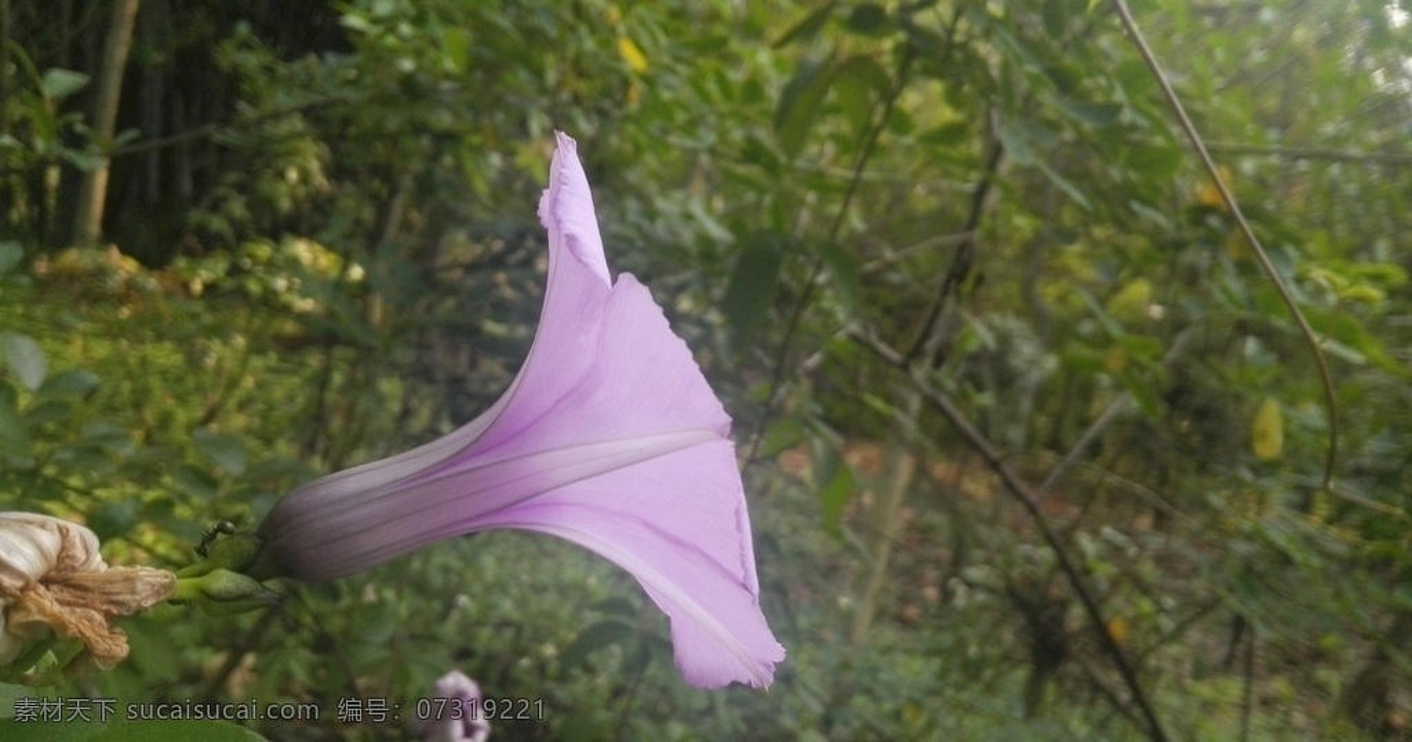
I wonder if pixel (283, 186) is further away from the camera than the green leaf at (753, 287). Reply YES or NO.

YES

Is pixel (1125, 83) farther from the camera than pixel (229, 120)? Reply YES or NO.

NO

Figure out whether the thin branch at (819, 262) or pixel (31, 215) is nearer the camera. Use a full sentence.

Of pixel (31, 215) and the thin branch at (819, 262), the one in front from the camera's view is pixel (31, 215).

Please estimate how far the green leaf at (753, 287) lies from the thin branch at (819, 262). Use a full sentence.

distance from the green leaf at (753, 287) to the thin branch at (819, 262) is roughly 7.1 centimetres

